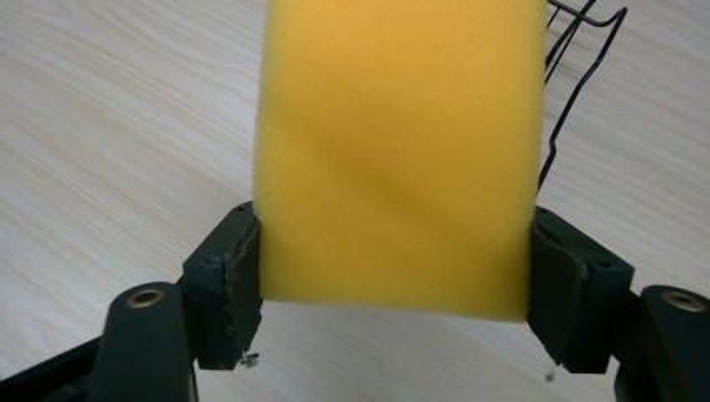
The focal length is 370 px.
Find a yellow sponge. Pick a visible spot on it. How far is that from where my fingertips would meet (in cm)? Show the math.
Where the fingertips would meet: pixel (383, 221), depth ~ 11.2 cm
Yellow sponge: pixel (401, 99), depth ~ 8.2 cm
Ahead = object depth - fingertip depth = 8.2 - 11.2 = -3.0 cm
Right of the fingertips ~ 0.2 cm
Down from the fingertips ~ -2.9 cm
Total distance = sqrt(ahead**2 + right**2 + down**2) = sqrt((-3.0)**2 + 0.2**2 + (-2.9)**2) = 4.2 cm
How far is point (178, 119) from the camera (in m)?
0.260
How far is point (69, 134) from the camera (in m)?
0.254
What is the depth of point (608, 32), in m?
0.301
